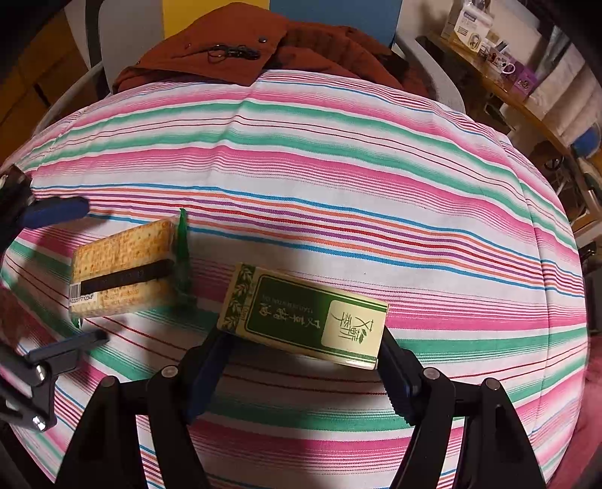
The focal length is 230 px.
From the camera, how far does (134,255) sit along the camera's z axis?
109mm

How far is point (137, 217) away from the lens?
135 mm

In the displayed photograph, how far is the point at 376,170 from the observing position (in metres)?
0.15

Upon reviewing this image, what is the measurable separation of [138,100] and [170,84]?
0.05 meters

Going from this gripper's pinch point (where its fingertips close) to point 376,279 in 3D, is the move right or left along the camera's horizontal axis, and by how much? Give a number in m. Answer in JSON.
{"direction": "right", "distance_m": 0.043}

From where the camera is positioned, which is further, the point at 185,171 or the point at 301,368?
the point at 185,171

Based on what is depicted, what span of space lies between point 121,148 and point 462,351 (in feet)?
1.09

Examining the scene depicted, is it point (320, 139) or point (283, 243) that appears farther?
point (320, 139)

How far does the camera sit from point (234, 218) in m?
0.14

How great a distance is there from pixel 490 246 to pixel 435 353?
0.337 ft

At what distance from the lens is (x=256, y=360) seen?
111 millimetres

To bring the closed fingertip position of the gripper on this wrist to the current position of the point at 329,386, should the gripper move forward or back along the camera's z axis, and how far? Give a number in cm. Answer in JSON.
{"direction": "back", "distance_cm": 2.1}

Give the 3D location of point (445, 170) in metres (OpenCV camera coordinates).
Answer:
(0.127, -0.081, 0.160)

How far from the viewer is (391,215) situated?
14.2 cm

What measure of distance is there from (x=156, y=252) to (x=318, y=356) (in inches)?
3.92

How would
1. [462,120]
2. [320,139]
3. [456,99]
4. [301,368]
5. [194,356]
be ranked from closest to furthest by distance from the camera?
1. [194,356]
2. [301,368]
3. [320,139]
4. [462,120]
5. [456,99]

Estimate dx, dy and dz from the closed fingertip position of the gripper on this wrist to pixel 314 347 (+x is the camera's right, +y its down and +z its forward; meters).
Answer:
(0.005, -0.003, -0.042)

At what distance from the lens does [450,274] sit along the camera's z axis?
0.13 m

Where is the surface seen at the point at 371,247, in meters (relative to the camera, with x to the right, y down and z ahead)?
(0.043, -0.010, 0.134)

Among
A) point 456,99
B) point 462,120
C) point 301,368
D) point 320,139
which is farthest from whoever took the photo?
point 456,99

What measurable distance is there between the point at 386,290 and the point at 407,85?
369 mm

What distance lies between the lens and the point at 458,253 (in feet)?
0.45

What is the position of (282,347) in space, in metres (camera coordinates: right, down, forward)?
(-0.007, 0.033, 0.087)

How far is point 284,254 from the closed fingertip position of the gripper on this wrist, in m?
0.04

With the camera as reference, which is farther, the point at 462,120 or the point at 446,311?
the point at 462,120

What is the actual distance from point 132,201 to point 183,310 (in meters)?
0.10

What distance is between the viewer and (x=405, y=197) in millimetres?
147
